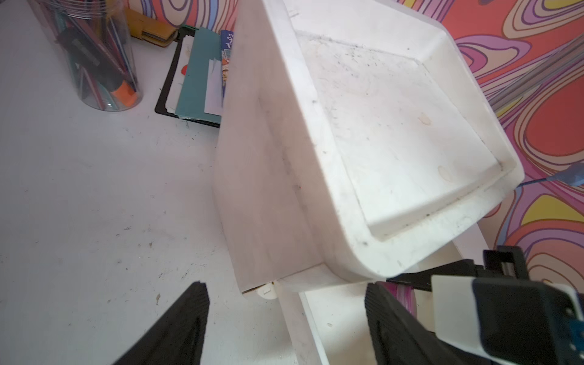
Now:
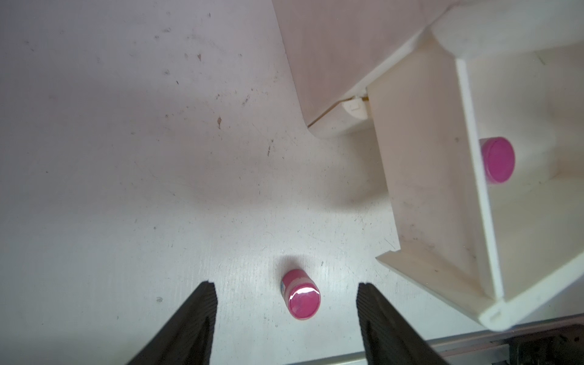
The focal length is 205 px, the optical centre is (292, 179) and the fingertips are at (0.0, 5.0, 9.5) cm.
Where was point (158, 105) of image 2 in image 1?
[103, 292]
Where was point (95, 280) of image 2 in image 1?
out of view
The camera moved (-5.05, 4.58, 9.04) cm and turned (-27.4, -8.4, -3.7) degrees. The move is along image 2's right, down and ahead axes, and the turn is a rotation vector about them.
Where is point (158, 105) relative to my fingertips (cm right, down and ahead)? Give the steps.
In image 1: (103, 292)
Lens distortion: small, but non-square pixels can throw off triangulation
Estimated depth ~ 19.1 cm
Right of the camera ~ -12.6 cm
Down from the camera ~ -6.5 cm
Offset = (right, down, depth) - fingertips = (-12.6, -6.5, 19.1) - (0.0, 5.0, 9.5) = (-12.6, -11.5, 9.6) cm
Between the fingers? no
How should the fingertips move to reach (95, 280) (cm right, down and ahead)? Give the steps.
In image 1: out of view, so can't triangulate
Estimated depth ~ 17.6 cm
Right of the camera ~ -17.0 cm
Down from the camera ~ 8.2 cm
Offset = (right, down, depth) - fingertips = (-17.0, 8.2, 17.6) - (0.0, 5.0, 9.5) = (-17.0, 3.2, 8.1) cm
Between the fingers? no
